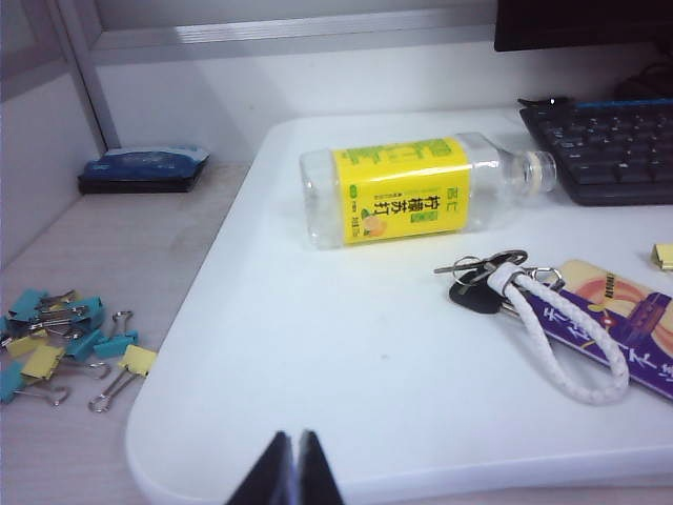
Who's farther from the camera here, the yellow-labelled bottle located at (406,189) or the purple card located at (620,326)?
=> The yellow-labelled bottle, by depth.
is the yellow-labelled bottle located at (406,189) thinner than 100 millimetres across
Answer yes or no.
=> yes
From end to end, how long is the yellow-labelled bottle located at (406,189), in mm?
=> 175 millimetres end to end.
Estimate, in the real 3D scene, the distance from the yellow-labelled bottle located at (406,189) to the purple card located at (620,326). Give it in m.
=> It's about 0.141 metres.
